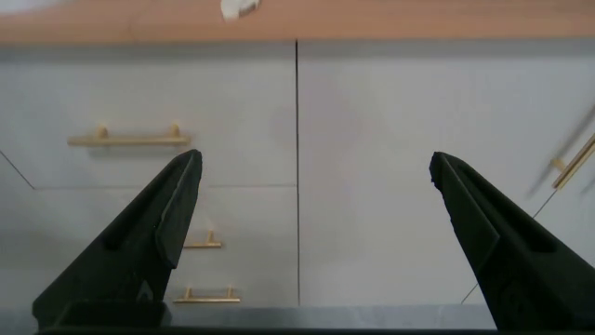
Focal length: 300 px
What distance is the drawers at (187, 93) from the camera at, in cm? Digits only.
Answer: 33.0
What distance is the spot at (138, 123) from the camera at, in cm? Digits only.
Answer: 35.8
What distance is the brass drawer handle at (128, 140) from the camera at, in cm? Digits only.
Answer: 34.9
